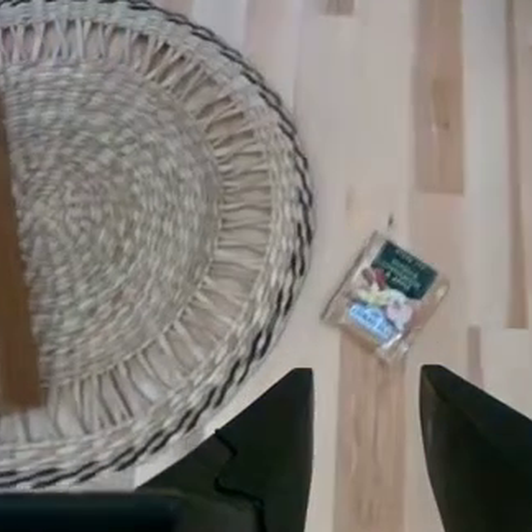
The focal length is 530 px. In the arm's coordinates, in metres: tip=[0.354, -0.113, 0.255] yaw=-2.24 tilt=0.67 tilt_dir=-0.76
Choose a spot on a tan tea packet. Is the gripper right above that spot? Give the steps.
Tan tea packet: pixel (381, 306)
Going straight down, the gripper lands at: (312, 450)
Error right in the image: about 0.049 m
Error up in the image: about 0.097 m
Image right, in the arm's axes = (cos(yaw), sin(yaw)) = (cos(-2.24), sin(-2.24)) = (-0.620, -0.784)
Image up, in the arm's axes = (-sin(yaw), cos(yaw)) = (0.784, -0.620)
Move = error right * image right + error up * image up = 0.049 * (-0.620, -0.784) + 0.097 * (0.784, -0.620) = (0.046, -0.099) m
Goal = tip + move = (0.354, -0.113) + (0.046, -0.099) = (0.400, -0.212) m
Length of the move = sqrt(0.046^2 + (-0.099)^2) = 0.109 m
Lined up (within 0.02 m)? 0.109 >= 0.02, so no
